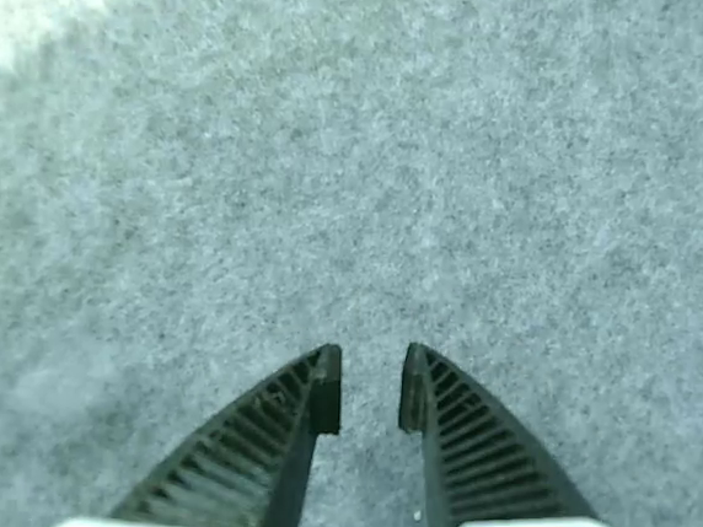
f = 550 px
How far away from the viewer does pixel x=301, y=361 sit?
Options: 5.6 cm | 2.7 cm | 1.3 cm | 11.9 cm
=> 11.9 cm
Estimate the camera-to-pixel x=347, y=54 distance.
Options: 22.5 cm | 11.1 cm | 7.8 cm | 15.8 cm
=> 15.8 cm
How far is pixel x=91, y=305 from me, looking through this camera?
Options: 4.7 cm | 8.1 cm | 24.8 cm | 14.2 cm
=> 14.2 cm
